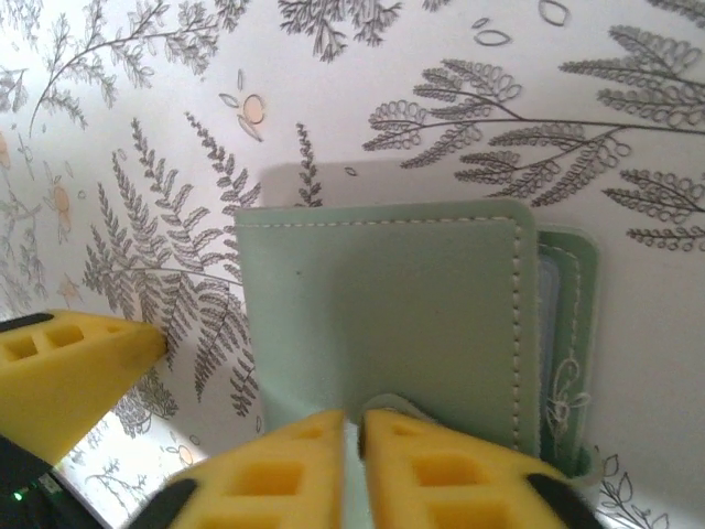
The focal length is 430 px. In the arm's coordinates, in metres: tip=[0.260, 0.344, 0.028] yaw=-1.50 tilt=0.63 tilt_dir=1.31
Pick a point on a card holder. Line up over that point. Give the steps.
Card holder: at (386, 309)
Spot straight below the gripper: (361, 428)
Gap right in the image ≈ 0.005 m
Gap up in the image ≈ 0.028 m
Image right, in the arm's axes = (cos(yaw), sin(yaw)) = (cos(-1.50), sin(-1.50)) = (0.071, -0.997)
Image up, in the arm's axes = (-sin(yaw), cos(yaw)) = (0.997, 0.071)
Move = gap right * image right + gap up * image up = 0.005 * (0.071, -0.997) + 0.028 * (0.997, 0.071) = (0.028, -0.003) m
Goal = tip + move = (0.260, 0.344) + (0.028, -0.003) = (0.288, 0.341) m
Distance to move = sqrt(0.028^2 + (-0.003)^2) = 0.028 m
Already lined up (within 0.02 m)? 0.028 >= 0.02, so no
